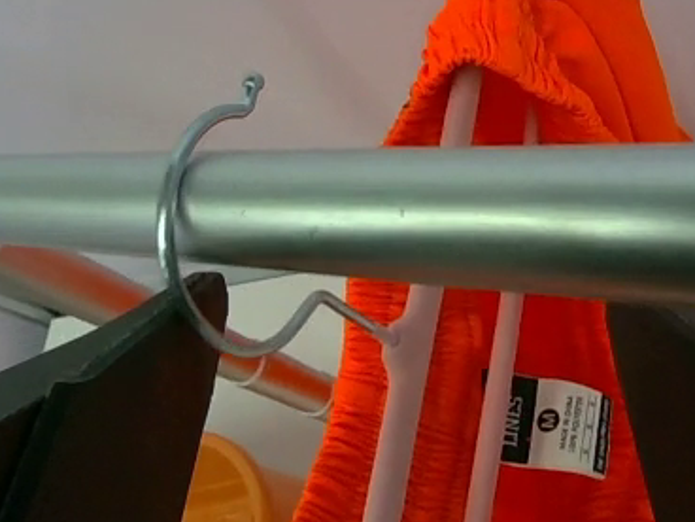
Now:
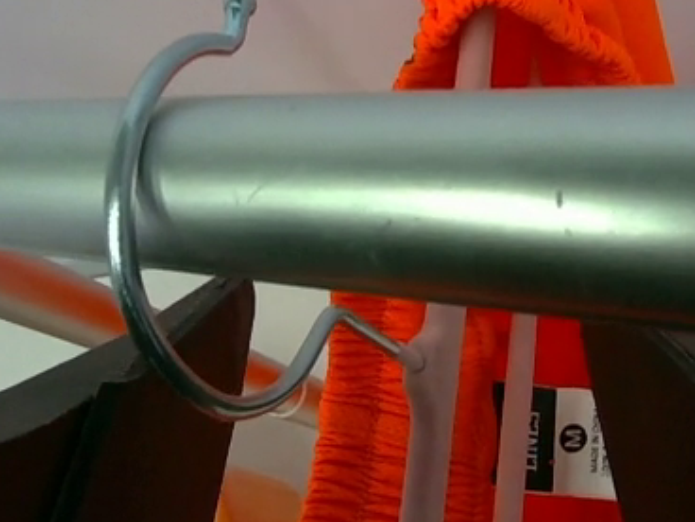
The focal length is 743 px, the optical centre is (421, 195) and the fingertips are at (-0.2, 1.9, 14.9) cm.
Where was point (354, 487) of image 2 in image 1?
[357, 446]
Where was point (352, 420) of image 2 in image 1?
[359, 393]
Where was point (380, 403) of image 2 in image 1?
[383, 380]
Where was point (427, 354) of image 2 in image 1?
[402, 335]
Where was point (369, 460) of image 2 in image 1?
[371, 426]
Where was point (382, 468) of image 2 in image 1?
[377, 431]
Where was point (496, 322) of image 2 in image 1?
[485, 319]
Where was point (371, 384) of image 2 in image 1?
[376, 365]
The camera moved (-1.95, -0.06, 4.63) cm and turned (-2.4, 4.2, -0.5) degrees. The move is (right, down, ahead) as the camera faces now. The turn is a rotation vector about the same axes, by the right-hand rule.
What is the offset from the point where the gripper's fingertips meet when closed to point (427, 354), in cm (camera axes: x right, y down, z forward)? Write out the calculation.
In image 1: (402, 335)
Lens distortion: small
Without the rotation = (402, 335) rotated by (2.4, -4.2, 0.5) degrees = (347, 303)
Shift in x = 347 - 427 = -80 px
Pixels from centre = 347 - 421 = -74 px
Depth = (focal length * move right - pixels from centre * move ahead) / shift = (743 * (-1.95) - (-74) * 4.63) / (-80) = (-1448.85 - (-342.62)) / (-80) = -1106.23 / (-80) = 13.8 cm
Right of the camera = (x - centre x) * depth / focal length = (427 - 421) * 13.8 / 743 = 0.1 cm
Down from the camera = (y - centre y) * depth / focal length = (354 - 195) * 13.8 / 743 = 3.0 cm
From the fingertips = (right, down, depth) - fingertips = (0.1, 3.0, 13.8) - (-0.2, 1.9, 14.9) = (0.3, 1.1, -1.1) cm
Would closing now pinch that exact spot? yes
